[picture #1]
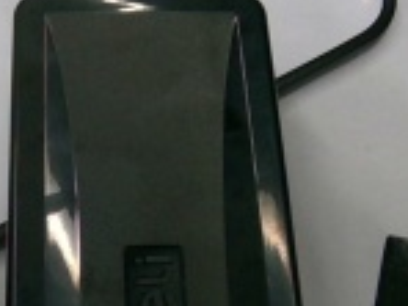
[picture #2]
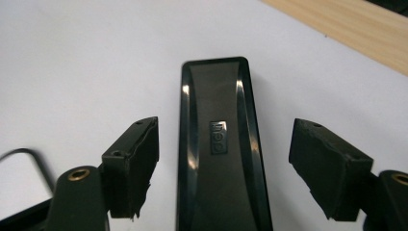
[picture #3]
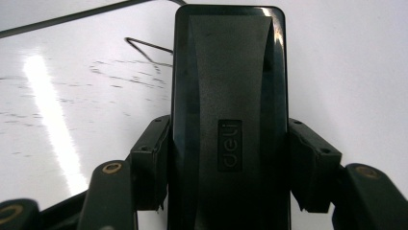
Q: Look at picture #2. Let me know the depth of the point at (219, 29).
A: about 20.1 cm
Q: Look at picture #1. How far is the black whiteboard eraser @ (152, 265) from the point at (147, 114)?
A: about 2.8 cm
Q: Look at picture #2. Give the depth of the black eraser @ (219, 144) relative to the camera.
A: about 12.0 cm
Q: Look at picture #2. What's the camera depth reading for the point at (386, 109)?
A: about 14.7 cm
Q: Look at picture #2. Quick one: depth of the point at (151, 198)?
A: about 13.8 cm
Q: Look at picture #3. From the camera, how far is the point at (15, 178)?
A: about 9.7 cm
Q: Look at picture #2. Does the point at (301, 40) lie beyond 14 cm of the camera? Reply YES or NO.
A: YES
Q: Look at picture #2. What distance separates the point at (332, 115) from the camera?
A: about 15.0 cm
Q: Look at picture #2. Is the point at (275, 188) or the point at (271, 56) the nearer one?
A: the point at (275, 188)
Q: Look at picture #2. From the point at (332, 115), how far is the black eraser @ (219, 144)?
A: about 9.1 cm
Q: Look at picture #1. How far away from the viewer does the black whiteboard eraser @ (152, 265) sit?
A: about 9.7 cm
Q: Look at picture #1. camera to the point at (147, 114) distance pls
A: about 11.0 cm
